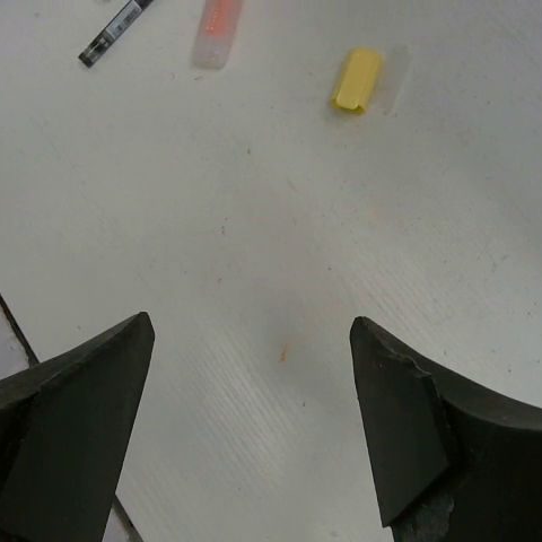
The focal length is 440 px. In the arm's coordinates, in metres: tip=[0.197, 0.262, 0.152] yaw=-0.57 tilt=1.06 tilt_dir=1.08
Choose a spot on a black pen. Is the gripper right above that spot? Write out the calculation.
Black pen: pixel (116, 28)
Spot straight below the gripper: (286, 338)
Offset right in the picture ≈ -0.123 m
Offset up in the picture ≈ 0.222 m
Picture right, in the arm's axes = (cos(yaw), sin(yaw)) = (cos(-0.57), sin(-0.57)) = (0.842, -0.540)
Picture up, in the arm's axes = (-sin(yaw), cos(yaw)) = (0.540, 0.842)
Move = offset right × picture right + offset up × picture up = -0.123 × (0.842, -0.540) + 0.222 × (0.540, 0.842) = (0.016, 0.253) m
Target = tip + move = (0.197, 0.262) + (0.016, 0.253) = (0.213, 0.515) m
Length of the move = √(0.016² + 0.253²) = 0.254 m
Lined up (within 0.02 m)? 0.254 ≥ 0.02, so no
